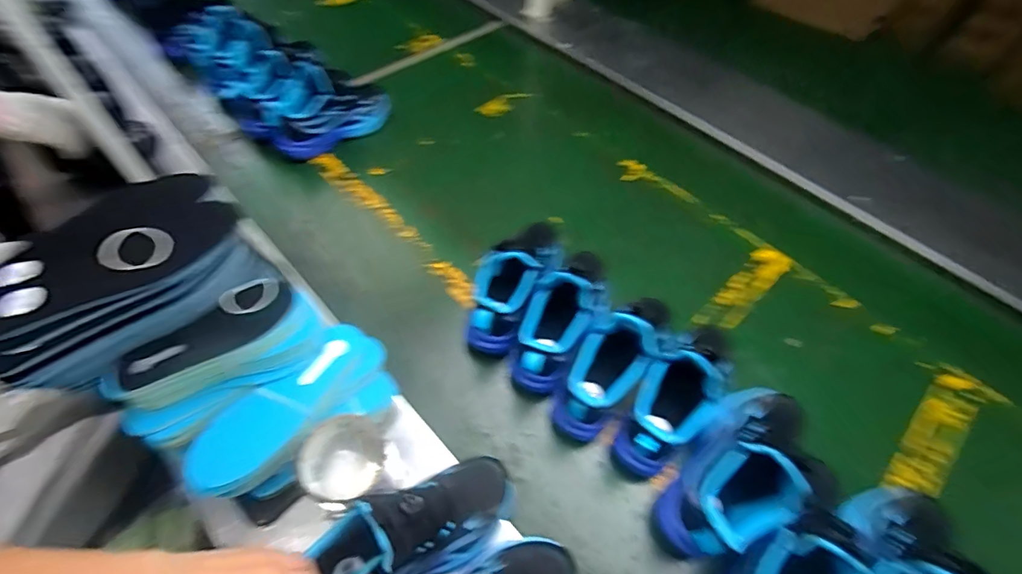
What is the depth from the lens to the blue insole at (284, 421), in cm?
49.7
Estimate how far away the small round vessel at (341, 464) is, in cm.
46.1
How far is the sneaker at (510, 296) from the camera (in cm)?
64.4
